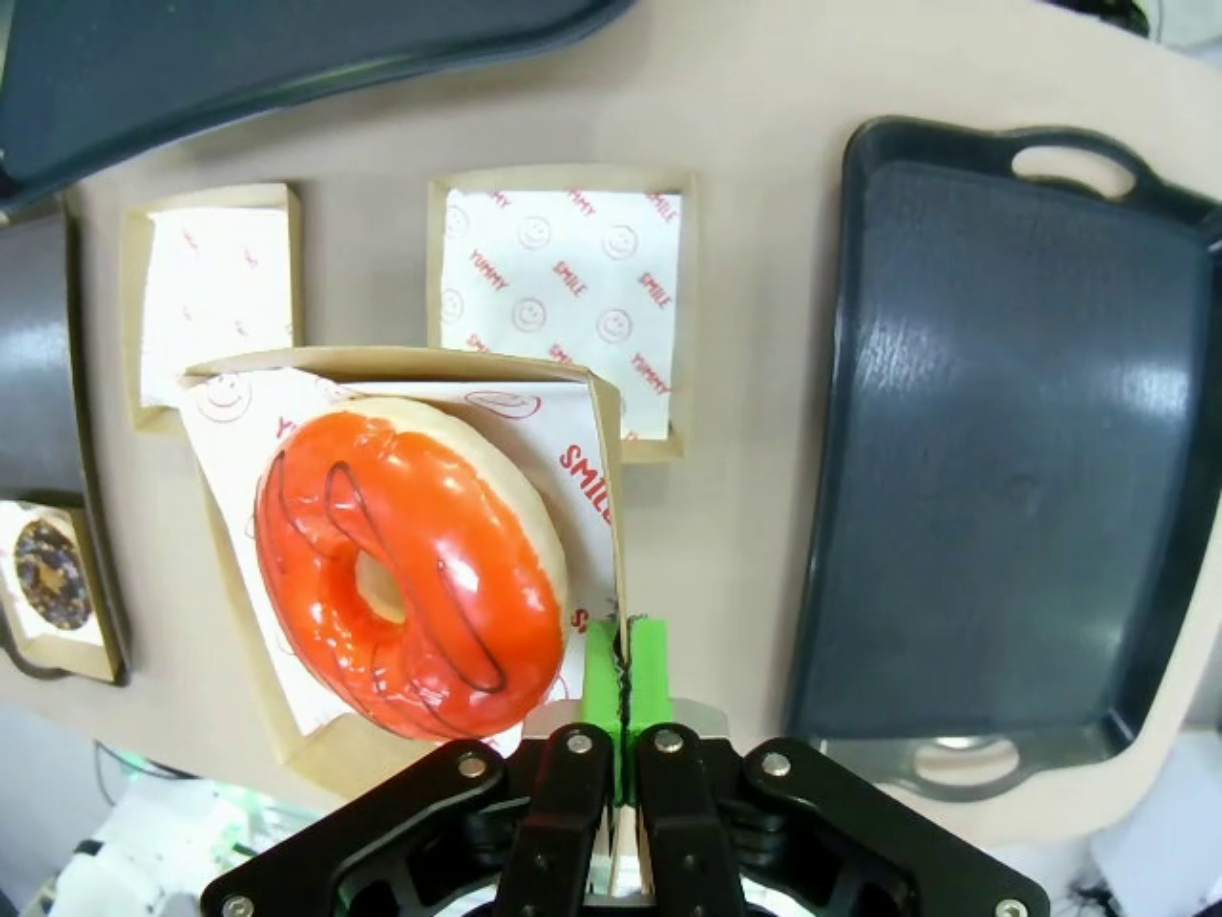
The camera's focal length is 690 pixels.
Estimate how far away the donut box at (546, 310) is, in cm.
37.2
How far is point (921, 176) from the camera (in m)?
0.32
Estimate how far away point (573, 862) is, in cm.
7.5
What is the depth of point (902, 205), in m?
0.32
